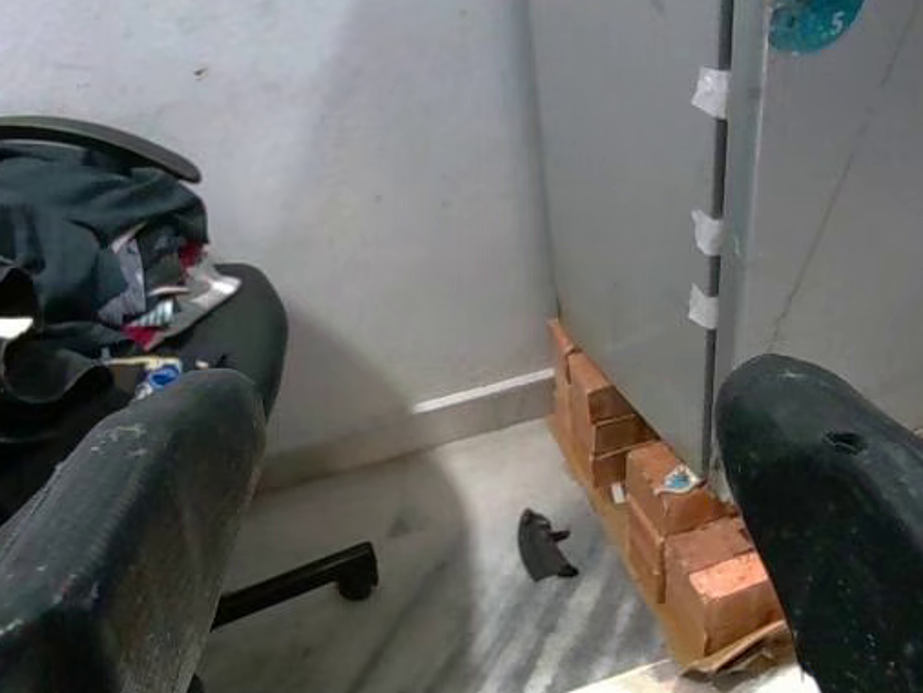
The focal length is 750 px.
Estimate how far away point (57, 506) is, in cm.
6.4
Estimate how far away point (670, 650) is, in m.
0.881
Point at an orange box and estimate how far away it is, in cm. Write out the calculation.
Position in the image: (674, 515)
Edges: (629, 451), (697, 525)
Apparent span = √((697 − 629)² + (525 − 451)²) = 100 px
Real span ≈ 11.4 cm
Depth = focal length × real span ÷ apparent span = 750 × 11.4 ÷ 100 = 85.5 cm
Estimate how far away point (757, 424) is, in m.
0.082
